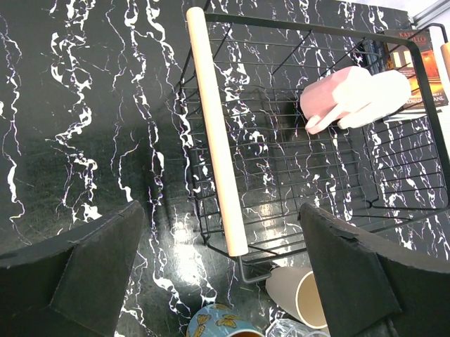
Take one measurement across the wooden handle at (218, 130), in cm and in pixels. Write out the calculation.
Actual size ~ 1.9 cm
Endpoints: (206, 133), (226, 129)
Apparent size = sqrt((226 - 206)**2 + (133 - 129)**2) = 20 px
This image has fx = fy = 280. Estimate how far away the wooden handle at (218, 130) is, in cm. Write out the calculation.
Distance = focal length * actual size / apparent size = 280 * 1.9 / 20 = 26.6 cm
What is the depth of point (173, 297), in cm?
41.1
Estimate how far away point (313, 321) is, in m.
0.382
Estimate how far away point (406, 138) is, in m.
0.676
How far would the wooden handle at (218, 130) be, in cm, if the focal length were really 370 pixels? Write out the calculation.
Distance = focal length * actual size / apparent size = 370 * 1.9 / 20 = 35.1 cm
